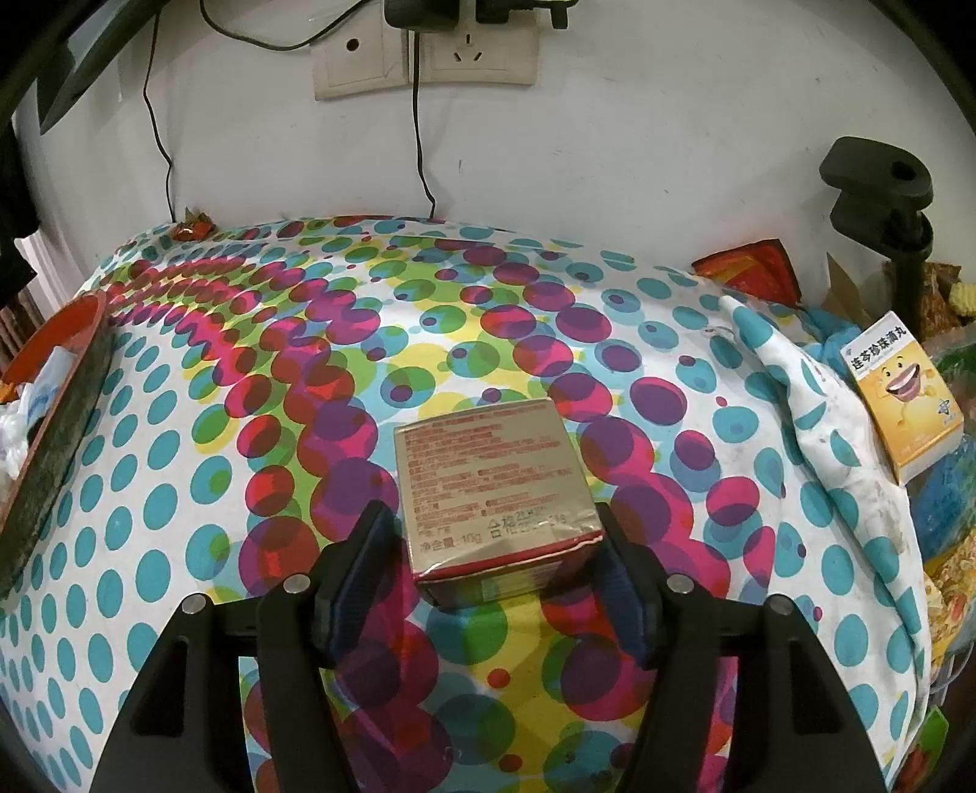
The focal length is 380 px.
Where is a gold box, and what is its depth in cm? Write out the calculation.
Location: (494, 481)
Edges: (403, 522), (587, 483)
Apparent size = sqrt((587 - 403)^2 + (522 - 483)^2) = 188 px
True size: about 4.4 cm
Depth = focal length * true size / apparent size = 380 * 4.4 / 188 = 8.9 cm
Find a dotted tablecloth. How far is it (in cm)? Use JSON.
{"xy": [182, 488], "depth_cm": 12.5}
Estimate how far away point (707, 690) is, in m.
0.041
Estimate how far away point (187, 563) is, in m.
0.105
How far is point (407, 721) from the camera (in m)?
0.081
